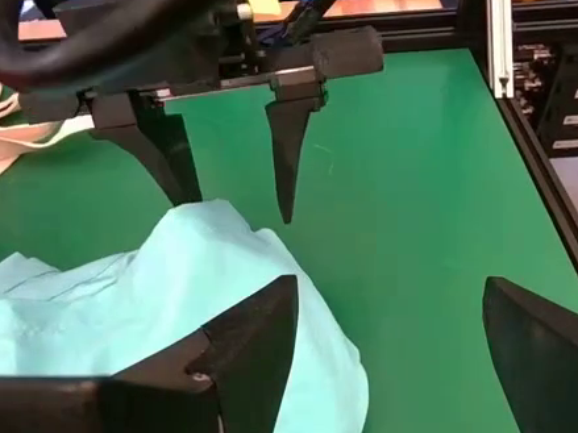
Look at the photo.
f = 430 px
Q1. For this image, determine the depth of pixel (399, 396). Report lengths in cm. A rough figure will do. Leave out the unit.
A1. 25

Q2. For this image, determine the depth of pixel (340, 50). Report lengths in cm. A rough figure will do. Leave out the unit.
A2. 20

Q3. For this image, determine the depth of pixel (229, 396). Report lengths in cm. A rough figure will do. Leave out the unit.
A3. 6

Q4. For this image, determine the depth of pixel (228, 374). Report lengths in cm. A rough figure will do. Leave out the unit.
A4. 6

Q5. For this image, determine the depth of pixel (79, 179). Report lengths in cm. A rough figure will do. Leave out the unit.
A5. 42

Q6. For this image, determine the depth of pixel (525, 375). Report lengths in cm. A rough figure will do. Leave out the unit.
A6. 8

